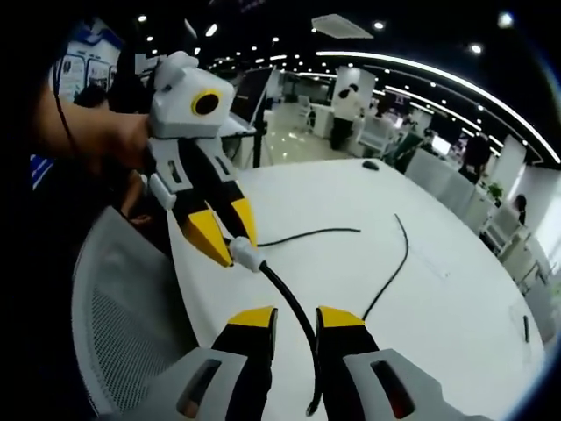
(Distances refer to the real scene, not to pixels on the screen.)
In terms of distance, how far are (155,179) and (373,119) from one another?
3042mm

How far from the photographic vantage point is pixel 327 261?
39.4cm

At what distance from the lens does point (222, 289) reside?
0.302 m

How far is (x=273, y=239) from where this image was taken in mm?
420

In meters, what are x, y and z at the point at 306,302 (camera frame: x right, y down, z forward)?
(0.032, 0.153, 0.313)

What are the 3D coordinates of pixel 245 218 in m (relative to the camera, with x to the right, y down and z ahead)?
(-0.038, 0.001, 0.162)

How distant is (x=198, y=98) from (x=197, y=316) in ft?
1.005

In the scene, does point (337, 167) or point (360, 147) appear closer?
point (337, 167)

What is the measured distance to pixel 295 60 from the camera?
4.431 meters

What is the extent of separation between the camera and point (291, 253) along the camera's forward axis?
39.7 centimetres

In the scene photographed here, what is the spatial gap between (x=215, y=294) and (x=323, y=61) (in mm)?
6735

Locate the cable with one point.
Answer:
(285, 294)

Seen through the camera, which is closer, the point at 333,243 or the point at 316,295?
the point at 316,295

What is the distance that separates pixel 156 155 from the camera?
12.5 centimetres

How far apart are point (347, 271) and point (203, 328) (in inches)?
12.12

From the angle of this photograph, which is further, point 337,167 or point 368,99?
point 368,99

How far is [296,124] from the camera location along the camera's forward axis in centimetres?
436.2

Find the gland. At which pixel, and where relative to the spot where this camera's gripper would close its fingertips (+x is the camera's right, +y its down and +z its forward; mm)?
[246,256], offset (-35, -34, 7)

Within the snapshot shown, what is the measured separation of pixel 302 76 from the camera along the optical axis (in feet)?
15.560
